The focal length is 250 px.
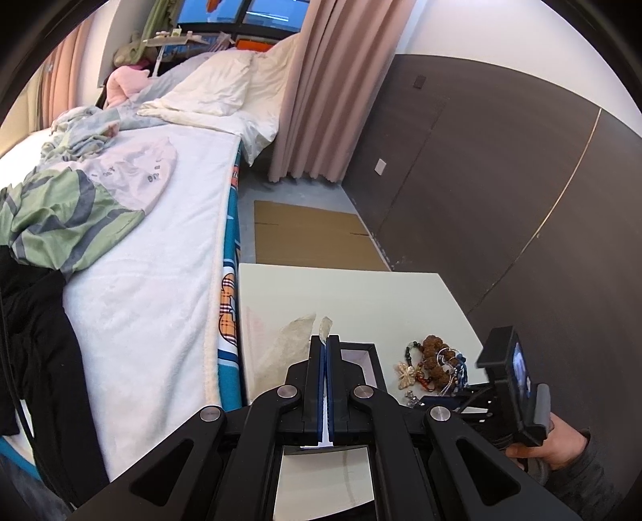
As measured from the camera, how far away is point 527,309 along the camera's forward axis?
585 millimetres

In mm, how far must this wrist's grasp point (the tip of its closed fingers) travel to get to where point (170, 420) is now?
201

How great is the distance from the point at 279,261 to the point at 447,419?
1.055 metres

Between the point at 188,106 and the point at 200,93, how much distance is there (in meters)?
0.239

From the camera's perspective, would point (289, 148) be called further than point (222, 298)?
Yes

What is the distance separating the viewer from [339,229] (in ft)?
4.673

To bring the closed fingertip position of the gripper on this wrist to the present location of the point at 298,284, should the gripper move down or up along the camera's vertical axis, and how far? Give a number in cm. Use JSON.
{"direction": "up", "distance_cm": 2.6}

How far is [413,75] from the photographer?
3.379ft

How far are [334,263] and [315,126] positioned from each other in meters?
0.936

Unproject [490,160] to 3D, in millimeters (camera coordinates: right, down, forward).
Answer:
(639, -450, 698)

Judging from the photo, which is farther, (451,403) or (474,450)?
(451,403)

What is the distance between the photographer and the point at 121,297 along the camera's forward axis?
0.254 m

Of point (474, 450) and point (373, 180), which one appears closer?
point (474, 450)

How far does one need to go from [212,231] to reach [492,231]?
874mm

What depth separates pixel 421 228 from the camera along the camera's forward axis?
108.8 centimetres

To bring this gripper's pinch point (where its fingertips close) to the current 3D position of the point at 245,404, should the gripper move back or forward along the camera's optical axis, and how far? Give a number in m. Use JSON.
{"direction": "forward", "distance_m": 0.119}

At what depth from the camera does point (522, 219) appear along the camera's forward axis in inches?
23.75

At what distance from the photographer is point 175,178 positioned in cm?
49.8

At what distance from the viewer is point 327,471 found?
0.671 ft

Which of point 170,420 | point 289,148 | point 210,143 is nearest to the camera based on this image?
point 170,420

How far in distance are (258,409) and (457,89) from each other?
1338 millimetres

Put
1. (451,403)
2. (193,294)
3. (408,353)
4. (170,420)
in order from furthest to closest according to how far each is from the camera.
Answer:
(408,353) > (193,294) > (451,403) > (170,420)

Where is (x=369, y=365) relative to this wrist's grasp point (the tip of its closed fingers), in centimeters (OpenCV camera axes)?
(5.4, 6.5, 13.8)

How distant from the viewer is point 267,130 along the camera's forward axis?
1129mm

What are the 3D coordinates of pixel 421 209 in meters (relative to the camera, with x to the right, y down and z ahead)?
(0.473, -0.330, 1.090)

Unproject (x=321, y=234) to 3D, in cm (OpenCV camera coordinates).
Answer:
(-0.6, -24.1, 133.2)

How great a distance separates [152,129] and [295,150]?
96.8 cm
